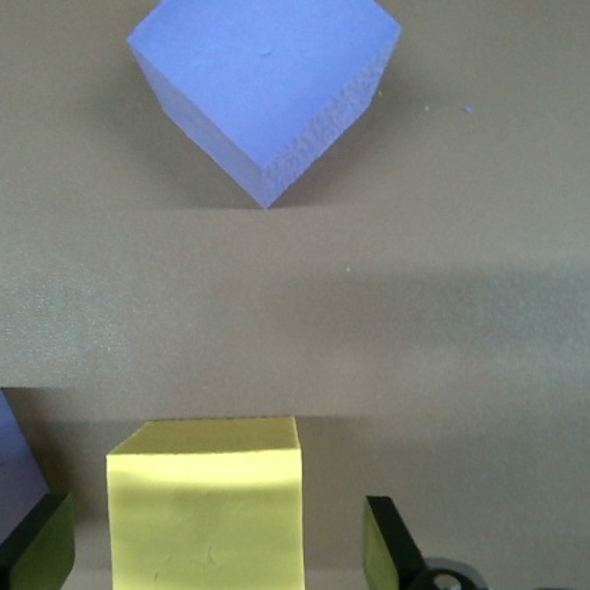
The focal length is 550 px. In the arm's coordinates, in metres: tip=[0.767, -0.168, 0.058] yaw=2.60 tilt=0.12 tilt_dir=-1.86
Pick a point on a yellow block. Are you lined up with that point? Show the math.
Yellow block: pixel (207, 538)
Spot straight below the gripper: (217, 530)
Gap right in the picture ≈ -0.003 m
Gap up in the picture ≈ -0.003 m
Picture right, in the arm's axes = (cos(yaw), sin(yaw)) = (cos(2.60), sin(2.60)) = (-0.857, 0.516)
Picture up, in the arm's axes = (-sin(yaw), cos(yaw)) = (-0.516, -0.857)
Move = gap right * picture right + gap up * picture up = -0.003 * (-0.857, 0.516) + (-0.003) * (-0.516, -0.857) = (0.004, 0.001) m
Goal = tip + move = (0.767, -0.168) + (0.004, 0.001) = (0.771, -0.167) m
Distance to move = sqrt(0.004^2 + 0.001^2) = 0.004 m
Lined up (within 0.02 m)? 0.004 < 0.02, so yes
